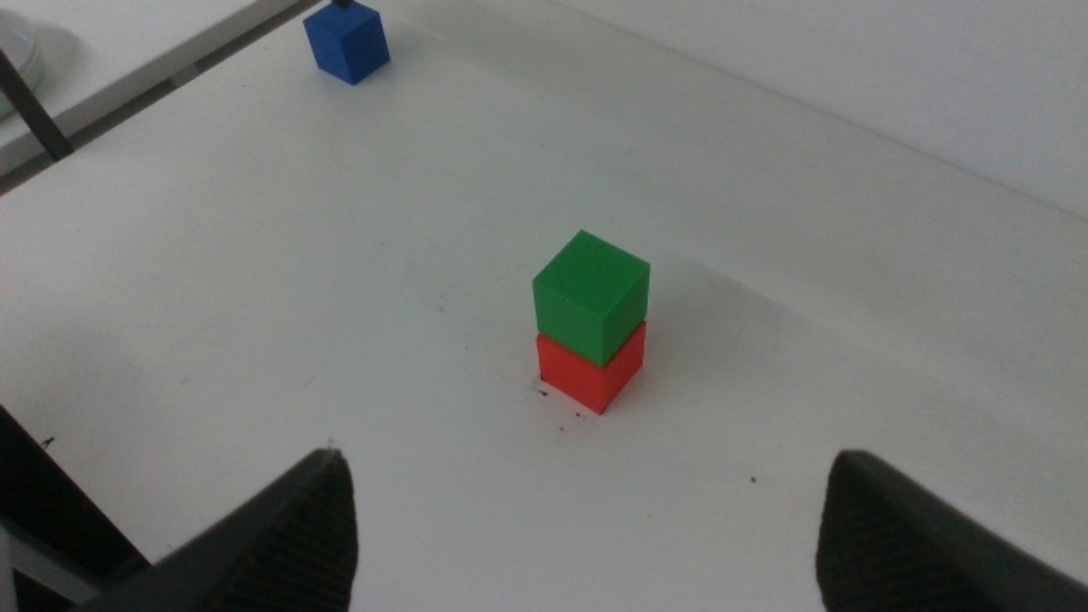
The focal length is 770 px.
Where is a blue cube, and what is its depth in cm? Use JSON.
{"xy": [345, 33], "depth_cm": 67.3}
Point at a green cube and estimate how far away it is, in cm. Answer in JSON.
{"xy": [590, 286], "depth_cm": 42.7}
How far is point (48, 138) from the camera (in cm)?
64.9
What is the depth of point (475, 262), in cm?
57.3
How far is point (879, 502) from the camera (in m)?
0.10
